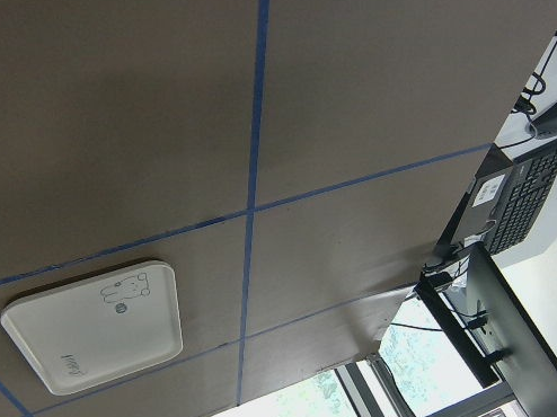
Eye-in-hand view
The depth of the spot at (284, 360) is 118 cm.
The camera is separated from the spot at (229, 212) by 68 cm.
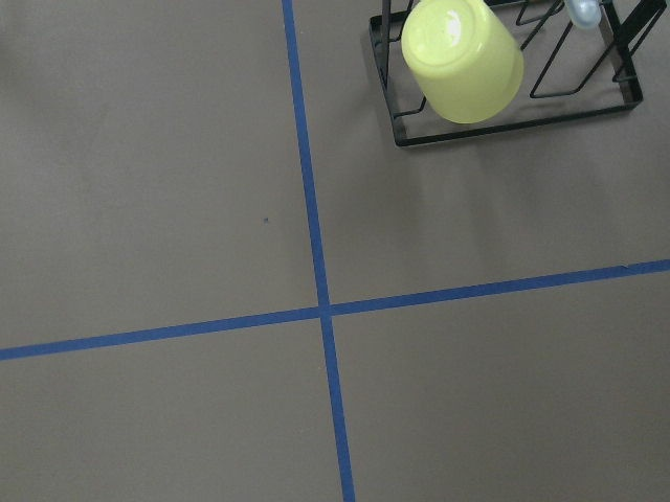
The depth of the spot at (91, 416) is 44 cm.
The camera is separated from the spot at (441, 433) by 42 cm.
